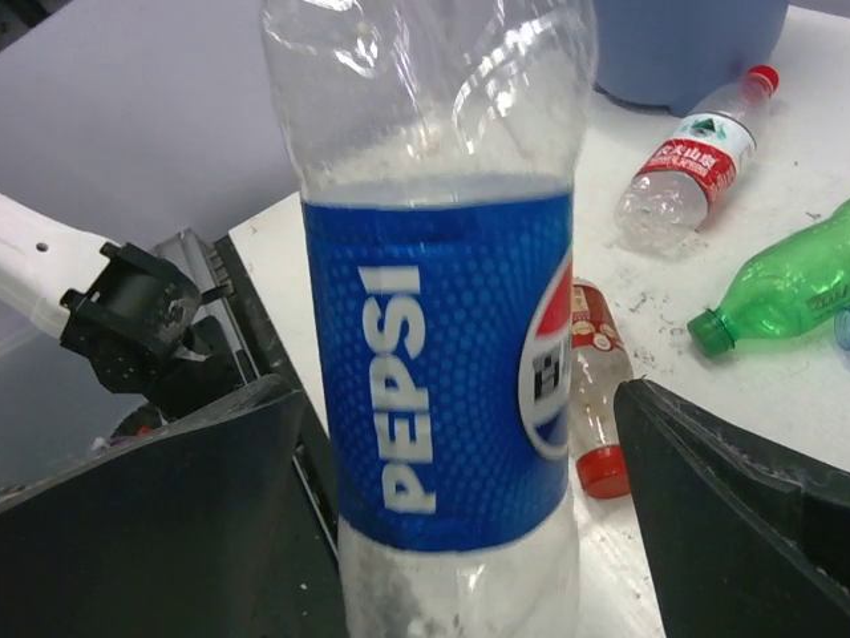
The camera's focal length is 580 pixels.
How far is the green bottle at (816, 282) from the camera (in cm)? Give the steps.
Physical size ≈ 5.6 cm
Edges: (790, 237), (834, 313)
Size in the image = √((834 - 790)² + (313 - 237)²) = 88 px
Depth = focal length · physical size / size in the image = 580 · 5.6 / 88 = 36.9 cm
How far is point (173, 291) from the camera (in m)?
0.418
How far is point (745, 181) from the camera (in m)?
0.510
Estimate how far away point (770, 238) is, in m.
0.459
